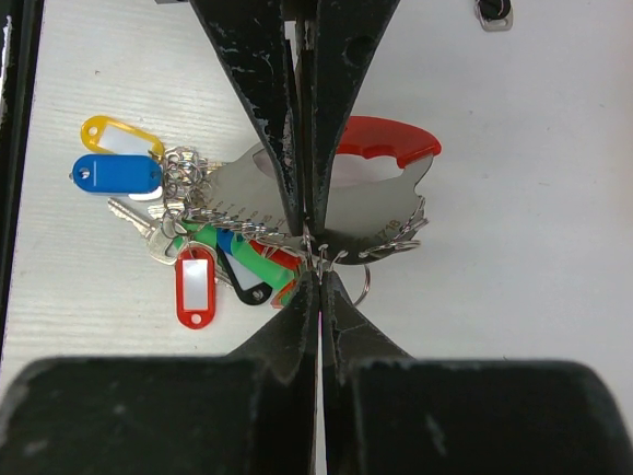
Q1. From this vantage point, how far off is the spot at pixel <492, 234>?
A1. 279 mm

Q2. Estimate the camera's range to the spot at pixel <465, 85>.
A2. 279 mm

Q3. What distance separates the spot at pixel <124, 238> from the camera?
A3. 250 mm

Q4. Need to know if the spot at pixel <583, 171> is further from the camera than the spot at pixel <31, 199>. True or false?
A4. true

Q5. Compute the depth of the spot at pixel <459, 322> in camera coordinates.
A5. 275 mm

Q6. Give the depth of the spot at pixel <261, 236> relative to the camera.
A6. 200 mm

